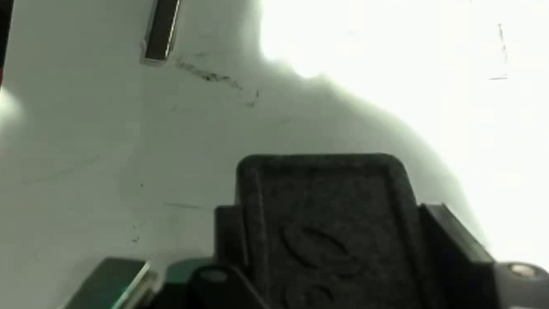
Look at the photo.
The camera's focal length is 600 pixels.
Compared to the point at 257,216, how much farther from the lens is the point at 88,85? 115 millimeters.
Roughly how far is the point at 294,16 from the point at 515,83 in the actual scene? 96 millimeters.
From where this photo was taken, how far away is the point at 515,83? 258 millimeters.
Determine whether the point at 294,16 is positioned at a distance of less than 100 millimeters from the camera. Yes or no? No.
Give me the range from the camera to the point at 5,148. 260 millimeters.
